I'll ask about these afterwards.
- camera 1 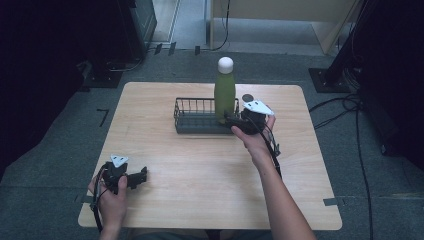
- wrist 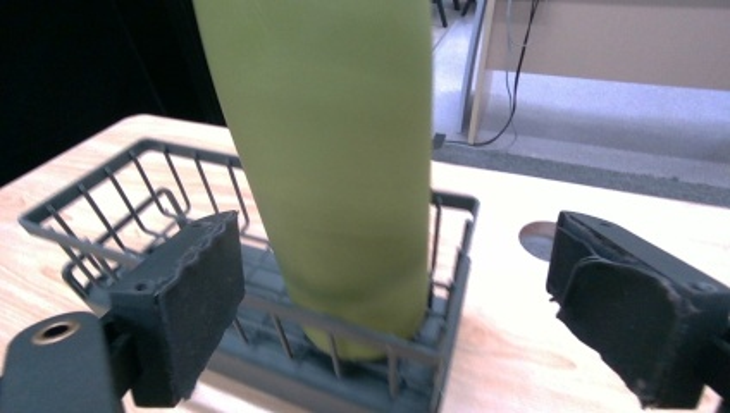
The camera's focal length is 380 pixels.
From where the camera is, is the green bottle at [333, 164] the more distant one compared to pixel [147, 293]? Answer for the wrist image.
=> Yes.
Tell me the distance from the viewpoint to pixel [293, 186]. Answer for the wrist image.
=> 11.9 cm.
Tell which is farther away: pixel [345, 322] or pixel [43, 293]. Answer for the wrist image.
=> Pixel [43, 293].
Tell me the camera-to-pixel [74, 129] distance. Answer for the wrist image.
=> 101.5 cm.
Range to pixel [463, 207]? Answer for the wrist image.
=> 20.1 cm.
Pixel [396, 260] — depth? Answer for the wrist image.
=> 14.4 cm.
